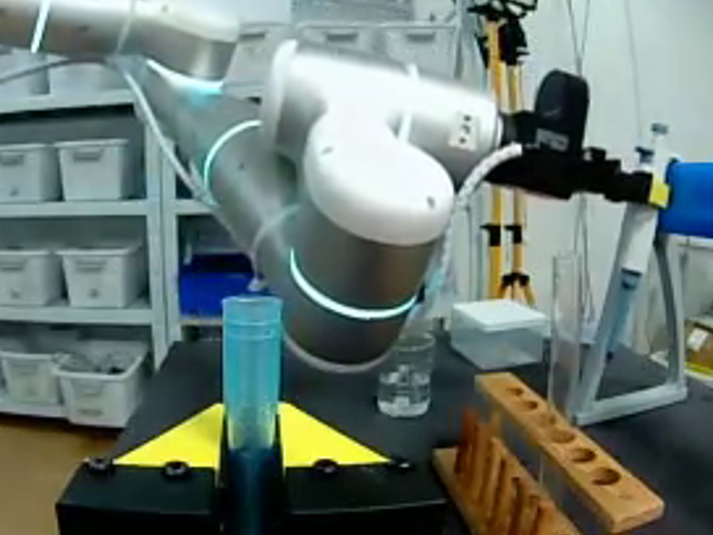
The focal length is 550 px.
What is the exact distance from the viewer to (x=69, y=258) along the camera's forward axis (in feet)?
6.250

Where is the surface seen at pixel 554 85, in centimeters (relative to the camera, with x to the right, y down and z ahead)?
(17.9, -15.3, 44.7)

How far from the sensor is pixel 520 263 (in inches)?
89.79

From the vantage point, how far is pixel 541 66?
102.12 inches

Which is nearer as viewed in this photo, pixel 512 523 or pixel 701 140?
pixel 512 523

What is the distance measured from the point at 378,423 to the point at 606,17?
292.6 cm

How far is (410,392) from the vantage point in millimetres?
593

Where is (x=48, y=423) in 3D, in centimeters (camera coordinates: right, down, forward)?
(-127.7, 70.6, 203.6)

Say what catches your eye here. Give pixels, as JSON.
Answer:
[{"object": "glass beaker", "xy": [407, 373]}]

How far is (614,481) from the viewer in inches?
11.35

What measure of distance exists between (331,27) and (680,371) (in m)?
1.774

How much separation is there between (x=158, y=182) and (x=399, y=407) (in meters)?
1.580

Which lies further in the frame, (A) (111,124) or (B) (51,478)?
(A) (111,124)

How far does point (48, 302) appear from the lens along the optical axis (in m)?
1.933

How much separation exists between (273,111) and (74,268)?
1.819 m

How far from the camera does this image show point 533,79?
2.603 metres

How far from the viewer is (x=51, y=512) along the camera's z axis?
1434 mm

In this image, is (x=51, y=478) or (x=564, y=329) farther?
(x=51, y=478)
